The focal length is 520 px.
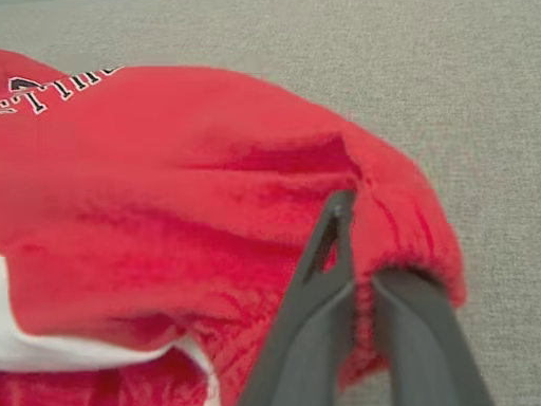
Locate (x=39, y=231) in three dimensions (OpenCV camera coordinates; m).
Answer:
(-0.076, 0.009, 0.188)

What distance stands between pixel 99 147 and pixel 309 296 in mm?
144

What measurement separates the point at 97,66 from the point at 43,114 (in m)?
0.120

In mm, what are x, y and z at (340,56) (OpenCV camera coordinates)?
(42, -87, 302)

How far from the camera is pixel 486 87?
0.855ft

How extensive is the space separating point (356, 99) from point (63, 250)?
0.536 ft

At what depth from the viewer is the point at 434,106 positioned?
26.0 cm

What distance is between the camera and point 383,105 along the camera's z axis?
0.268m

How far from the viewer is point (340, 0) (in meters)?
0.357

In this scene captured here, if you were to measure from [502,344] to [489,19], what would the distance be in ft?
0.687

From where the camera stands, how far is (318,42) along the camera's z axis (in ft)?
1.046

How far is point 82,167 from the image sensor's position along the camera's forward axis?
190 mm

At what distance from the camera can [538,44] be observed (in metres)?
0.276

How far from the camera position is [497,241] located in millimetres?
207

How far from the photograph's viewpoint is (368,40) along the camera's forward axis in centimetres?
30.8

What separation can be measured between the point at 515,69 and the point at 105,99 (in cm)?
20.8

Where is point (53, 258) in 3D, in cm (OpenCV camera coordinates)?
(-6.8, 1.7, 17.8)
